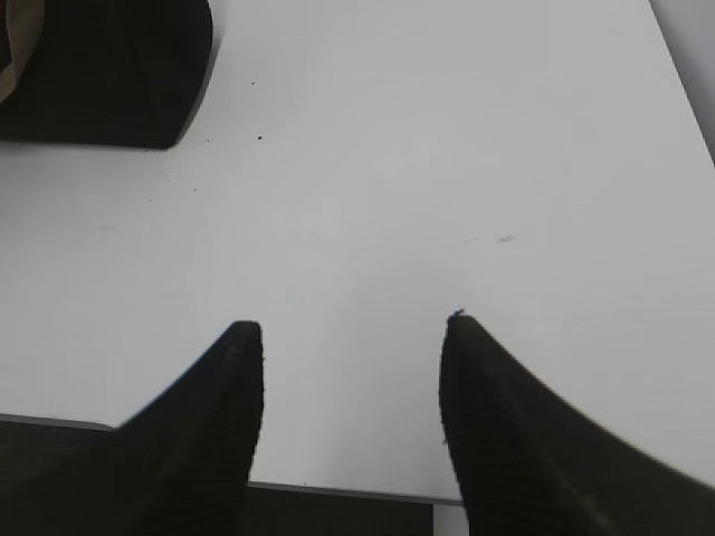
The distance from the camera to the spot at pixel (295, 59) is 51.4cm.
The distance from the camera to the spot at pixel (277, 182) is 43.4cm.
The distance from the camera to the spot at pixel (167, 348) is 35.6cm.
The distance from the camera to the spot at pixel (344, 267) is 39.4cm.
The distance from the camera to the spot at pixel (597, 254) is 40.8cm.
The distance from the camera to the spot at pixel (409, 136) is 46.6cm.
